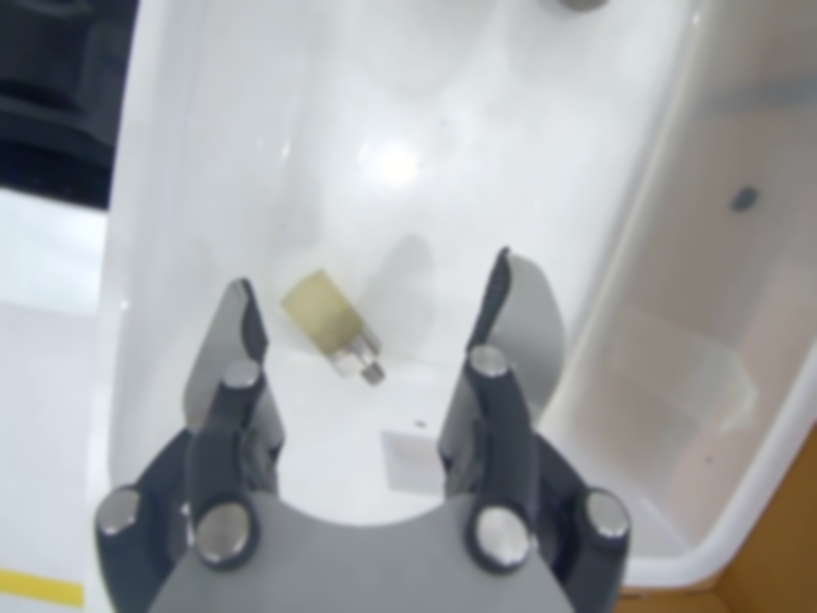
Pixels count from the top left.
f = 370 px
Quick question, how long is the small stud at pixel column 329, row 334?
Roughly 6.8cm at its longest.
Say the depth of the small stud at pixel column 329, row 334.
Roughly 18.0cm from the viewpoint.
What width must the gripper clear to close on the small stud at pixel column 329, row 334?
It's about 2.6cm across.
